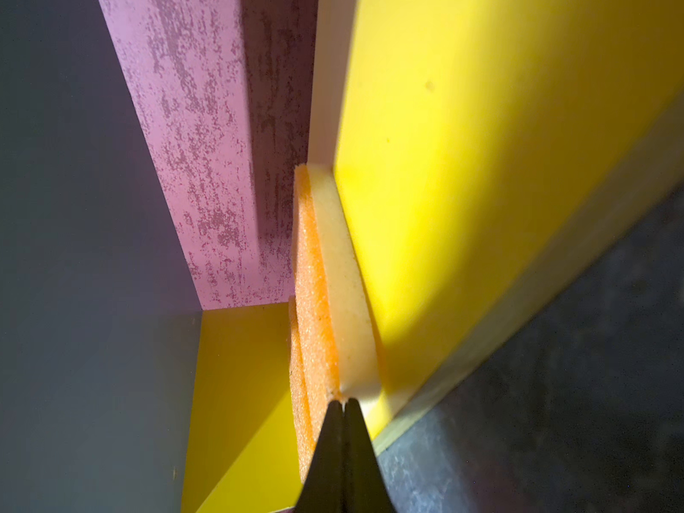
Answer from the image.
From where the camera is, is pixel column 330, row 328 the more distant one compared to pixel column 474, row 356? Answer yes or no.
yes
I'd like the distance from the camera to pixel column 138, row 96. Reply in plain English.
Relative to the camera, pixel column 138, row 96 sits at a depth of 10.6 inches.
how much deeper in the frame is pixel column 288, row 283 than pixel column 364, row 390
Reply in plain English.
With pixel column 364, row 390 set to zero depth, pixel column 288, row 283 sits at 17.1 inches.
